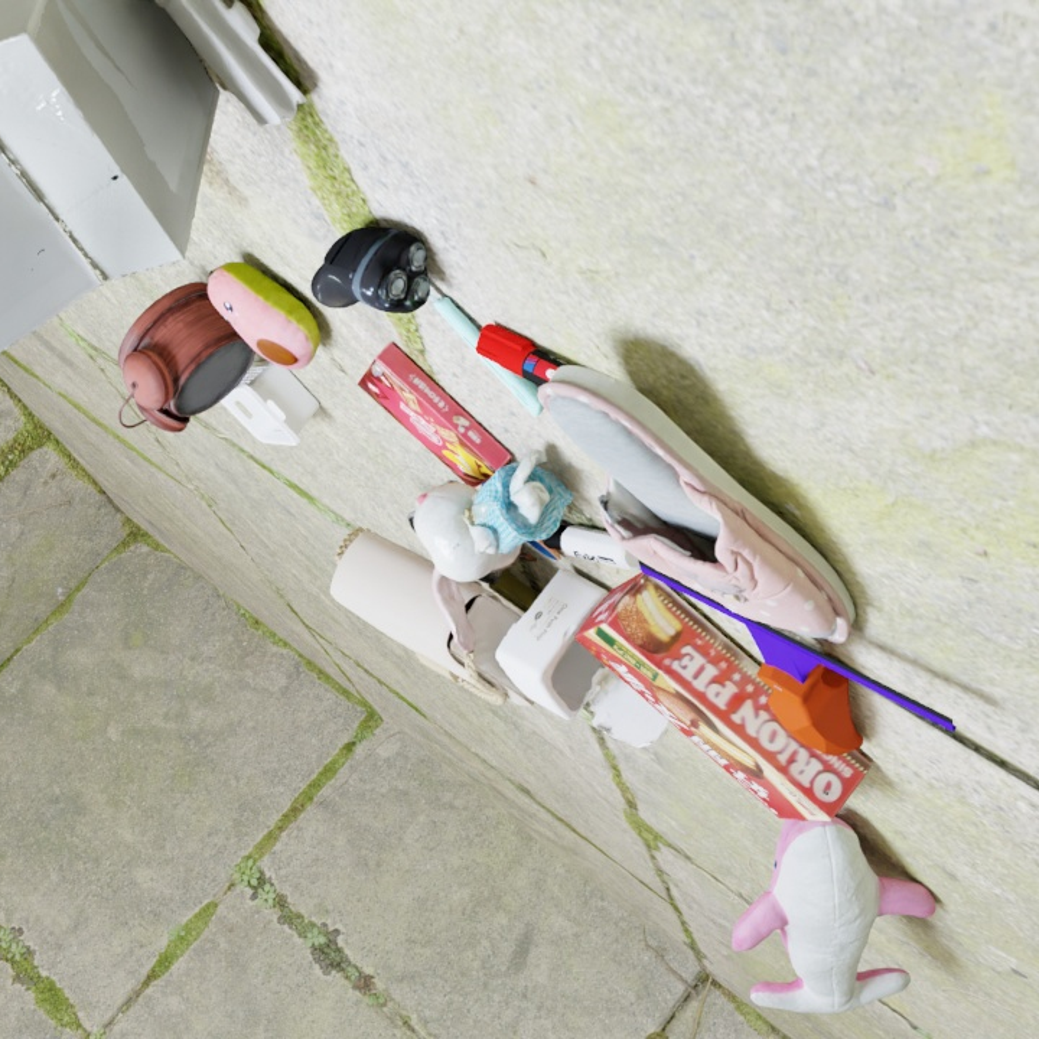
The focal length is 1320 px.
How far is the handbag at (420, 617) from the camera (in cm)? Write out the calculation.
Opposite edges: (328, 585), (524, 701)
Real size parallel to the image plane ≈ 21.6 cm
Size in the image = sqrt((524 - 328)^2 + (701 - 585)^2) = 228 px
Depth = focal length * real size / size in the image = 1320 * 21.6 / 228 = 125.1 cm
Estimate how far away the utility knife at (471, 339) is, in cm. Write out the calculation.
Opposite edges: (430, 289), (541, 409)
Real size parallel to the image plane ≈ 11.1 cm
Size in the image = sqrt((541 - 430)^2 + (409 - 289)^2) = 163 px
Depth = focal length * real size / size in the image = 1320 * 11.1 / 163 = 89.9 cm
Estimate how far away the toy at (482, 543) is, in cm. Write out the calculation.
Opposite edges: (418, 499), (473, 656)
Real size parallel to the image plane ≈ 13.0 cm
Size in the image = sqrt((473 - 418)^2 + (656 - 499)^2) = 166 px
Depth = focal length * real size / size in the image = 1320 * 13.0 / 166 = 103.4 cm
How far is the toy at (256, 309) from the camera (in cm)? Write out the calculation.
Opposite edges: (214, 269), (311, 360)
Real size parallel to the image plane ≈ 11.3 cm
Size in the image = sqrt((311 - 214)^2 + (360 - 269)^2) = 133 px
Depth = focal length * real size / size in the image = 1320 * 11.3 / 133 = 112.2 cm
